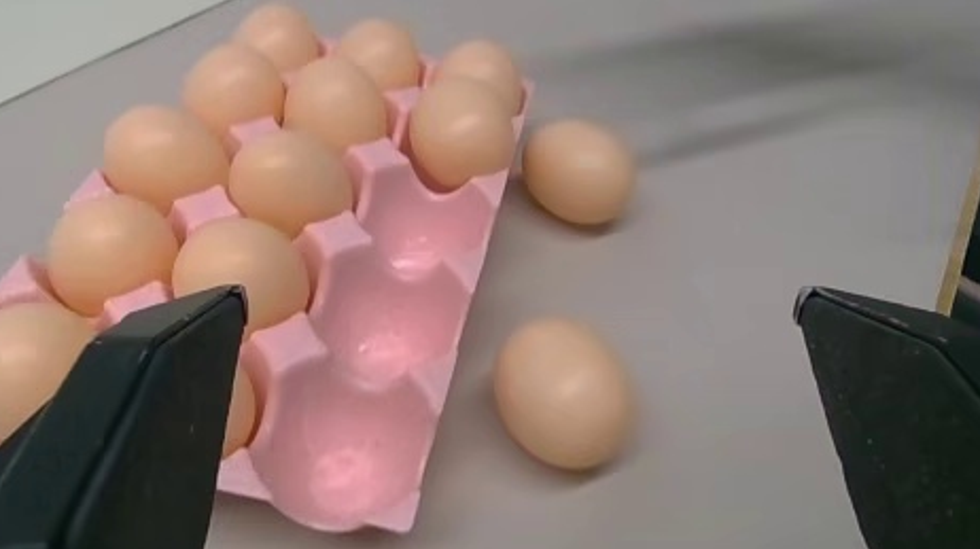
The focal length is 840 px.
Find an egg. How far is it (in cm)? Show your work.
Pixel: (563, 386)
Opposite edges: (508, 339), (619, 450)
Size in the image = √((619 - 508)² + (450 - 339)²) = 157 px
Real size ≈ 4.4 cm
Distance = focal length × real size / size in the image = 840 × 4.4 / 157 = 23.5 cm
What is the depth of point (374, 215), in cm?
28.6
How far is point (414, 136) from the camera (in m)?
0.297
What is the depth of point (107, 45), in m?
0.394
